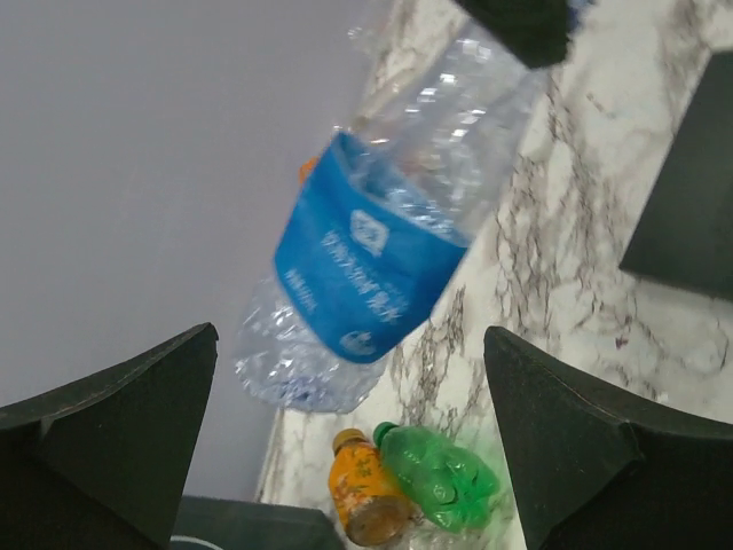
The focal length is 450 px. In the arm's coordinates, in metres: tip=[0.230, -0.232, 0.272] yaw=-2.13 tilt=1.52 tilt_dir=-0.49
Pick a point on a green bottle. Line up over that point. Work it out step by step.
Green bottle: at (443, 478)
Going straight down, the gripper lands at: (676, 451)
Offset right in the image ≈ -0.141 m
Offset up in the image ≈ 0.000 m
Image right, in the arm's axes = (cos(yaw), sin(yaw)) = (cos(-2.13), sin(-2.13)) = (-0.531, -0.848)
Image up, in the arm's axes = (-sin(yaw), cos(yaw)) = (0.848, -0.531)
Move = offset right × image right + offset up × image up = -0.141 × (-0.531, -0.848) + 0.000 × (0.848, -0.531) = (0.075, 0.120) m
Target = tip + move = (0.230, -0.232) + (0.075, 0.120) = (0.305, -0.112) m
Length of the move = √(0.075² + 0.120²) = 0.142 m
Lined up already (within 0.02 m)? 0.142 ≥ 0.02, so no
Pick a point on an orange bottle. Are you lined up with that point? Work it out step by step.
Orange bottle: at (372, 507)
Going straight down, the gripper lands at: (676, 451)
Offset right in the image ≈ -0.245 m
Offset up in the image ≈ -0.006 m
Image right, in the arm's axes = (cos(yaw), sin(yaw)) = (cos(-2.13), sin(-2.13)) = (-0.531, -0.848)
Image up, in the arm's axes = (-sin(yaw), cos(yaw)) = (0.848, -0.531)
Move = offset right × image right + offset up × image up = -0.245 × (-0.531, -0.848) + (-0.006) × (0.848, -0.531) = (0.125, 0.211) m
Target = tip + move = (0.230, -0.232) + (0.125, 0.211) = (0.355, -0.021) m
Length of the move = √(0.125² + 0.211²) = 0.245 m
Lined up (within 0.02 m)? 0.245 ≥ 0.02, so no
